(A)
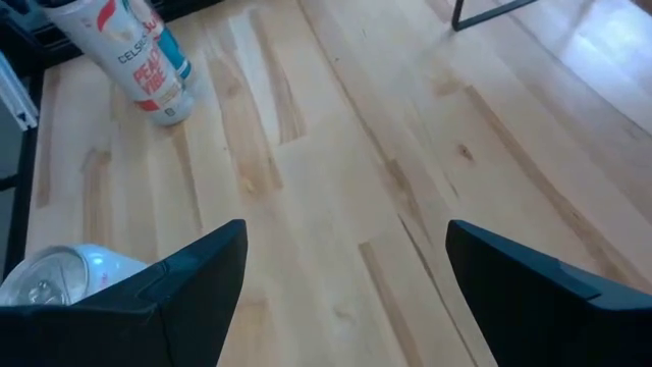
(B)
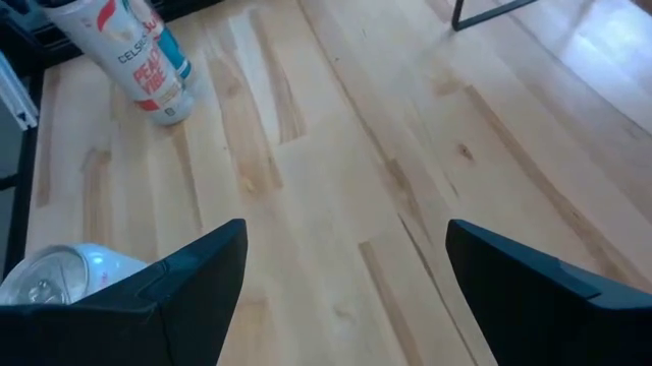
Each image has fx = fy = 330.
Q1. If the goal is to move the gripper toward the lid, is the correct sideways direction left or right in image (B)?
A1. left

